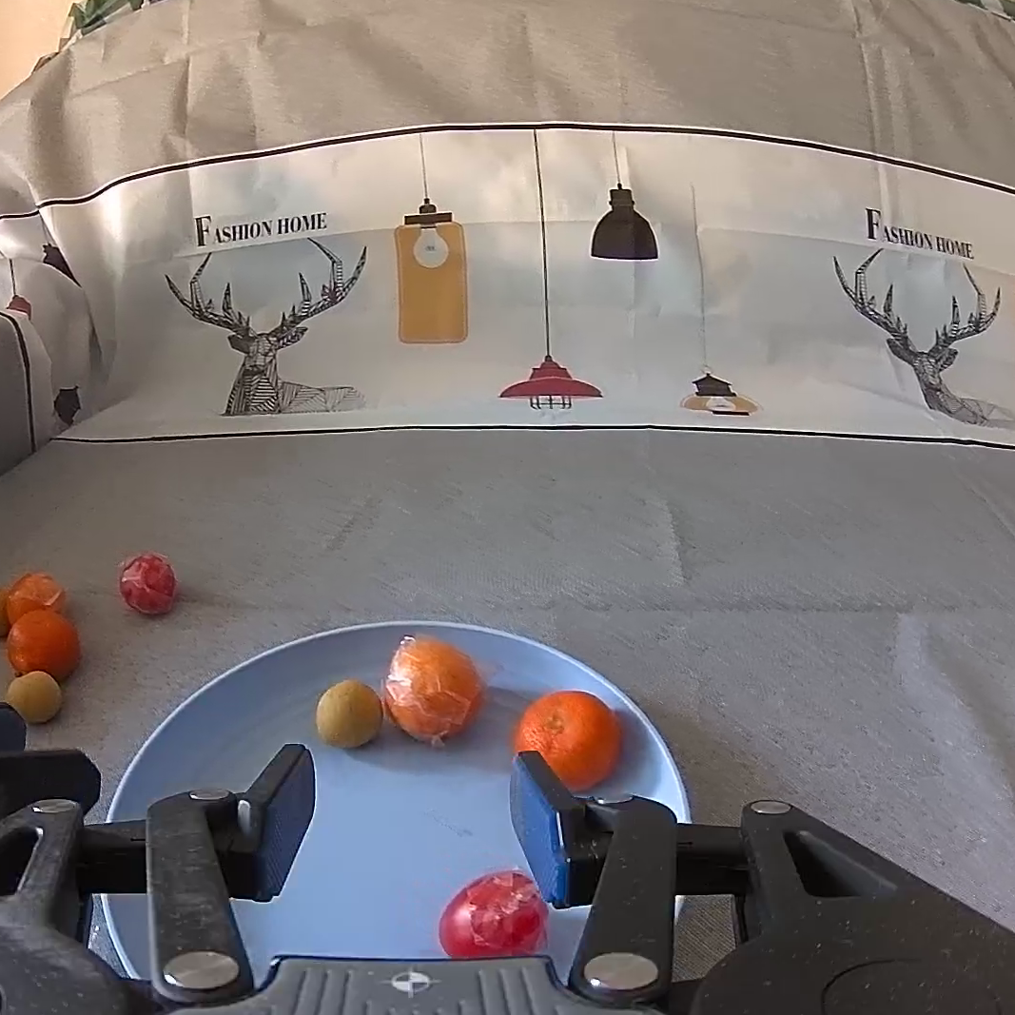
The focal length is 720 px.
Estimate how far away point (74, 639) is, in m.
0.331
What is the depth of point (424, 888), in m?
0.226
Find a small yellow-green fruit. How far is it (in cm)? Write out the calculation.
Location: (348, 716)
Edge pixels: (349, 679), (349, 748)
Size in pixels = 748 - 679 = 69 px
True size ~ 2.7 cm
Distance = focal length * true size / size in pixels = 720 * 2.7 / 69 = 28.2 cm
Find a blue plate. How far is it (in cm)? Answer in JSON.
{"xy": [411, 820], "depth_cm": 24.9}
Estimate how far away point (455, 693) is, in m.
0.263
